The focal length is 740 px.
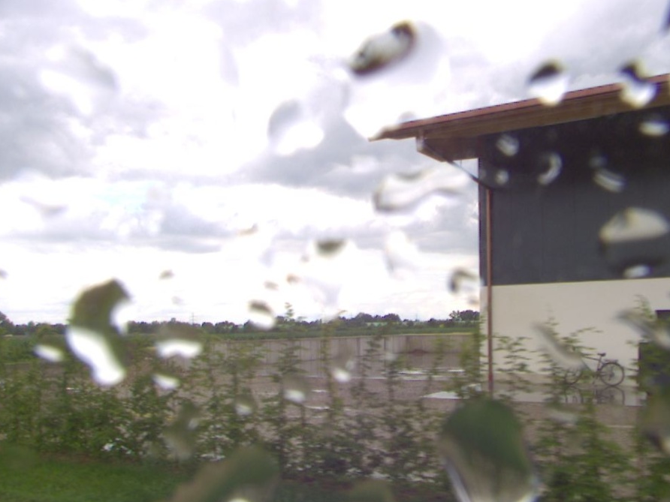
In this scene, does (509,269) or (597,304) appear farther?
(509,269)

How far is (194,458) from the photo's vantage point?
29.4 ft

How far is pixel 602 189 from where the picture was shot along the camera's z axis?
22472 mm

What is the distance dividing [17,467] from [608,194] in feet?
60.0

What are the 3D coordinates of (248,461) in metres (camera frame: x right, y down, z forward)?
(-1.04, 2.44, 8.70)

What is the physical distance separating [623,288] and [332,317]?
53.8ft

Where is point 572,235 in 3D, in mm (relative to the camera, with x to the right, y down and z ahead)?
(7313, -413, 22835)

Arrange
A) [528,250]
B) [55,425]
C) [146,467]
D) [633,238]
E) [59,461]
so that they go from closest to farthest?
[146,467], [59,461], [55,425], [633,238], [528,250]

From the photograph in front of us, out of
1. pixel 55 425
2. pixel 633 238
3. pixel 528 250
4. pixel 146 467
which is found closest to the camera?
pixel 146 467

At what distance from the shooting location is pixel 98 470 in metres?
9.30

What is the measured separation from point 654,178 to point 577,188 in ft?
7.20

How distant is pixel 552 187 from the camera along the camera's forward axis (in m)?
23.3

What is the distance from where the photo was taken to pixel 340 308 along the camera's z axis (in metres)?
7.74

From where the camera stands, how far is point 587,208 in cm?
2262

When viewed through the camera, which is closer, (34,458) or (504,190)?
(34,458)

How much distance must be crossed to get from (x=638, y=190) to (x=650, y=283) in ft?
8.70

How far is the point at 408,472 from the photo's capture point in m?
7.44

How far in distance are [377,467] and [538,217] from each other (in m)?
17.1

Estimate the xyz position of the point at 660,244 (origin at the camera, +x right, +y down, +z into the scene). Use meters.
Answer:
(9.43, -0.15, 21.44)

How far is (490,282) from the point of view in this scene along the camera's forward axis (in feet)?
78.4

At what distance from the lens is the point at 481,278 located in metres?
24.3

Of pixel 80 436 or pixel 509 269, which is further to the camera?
pixel 509 269

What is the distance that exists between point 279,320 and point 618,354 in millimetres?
16173
